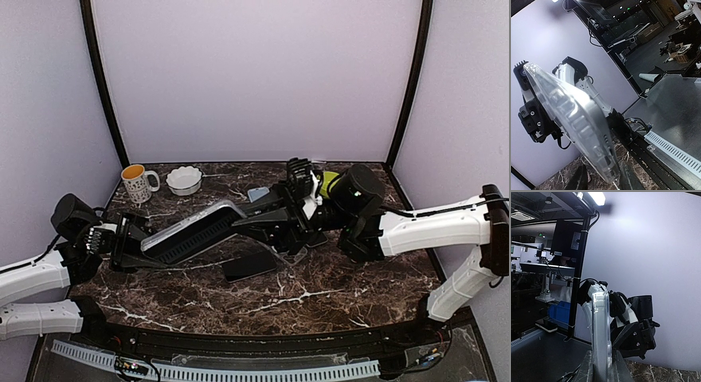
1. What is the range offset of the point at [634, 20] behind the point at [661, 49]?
1.25 metres
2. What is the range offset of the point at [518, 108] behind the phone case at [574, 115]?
0.68 metres
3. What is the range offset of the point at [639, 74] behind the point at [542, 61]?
3.14 metres
